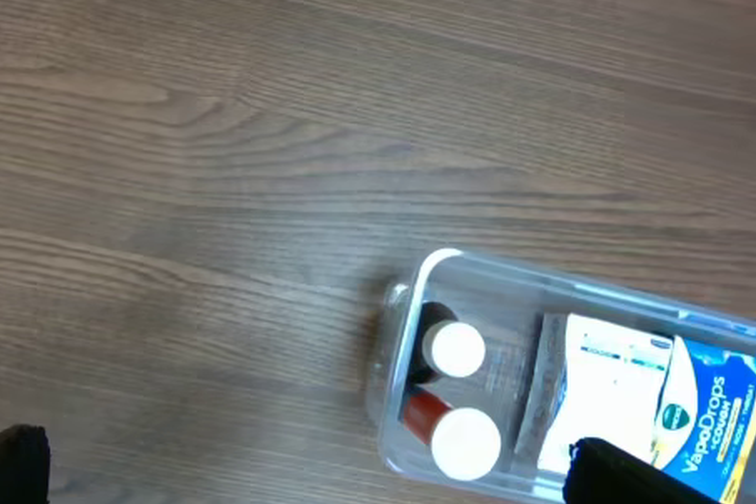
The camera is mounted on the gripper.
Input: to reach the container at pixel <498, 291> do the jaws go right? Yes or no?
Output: yes
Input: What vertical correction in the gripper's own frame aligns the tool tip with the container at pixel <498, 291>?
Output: Shift 12.8 centimetres down.
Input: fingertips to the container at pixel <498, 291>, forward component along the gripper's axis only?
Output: Still 29.3 centimetres.
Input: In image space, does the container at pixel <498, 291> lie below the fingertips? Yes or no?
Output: No.
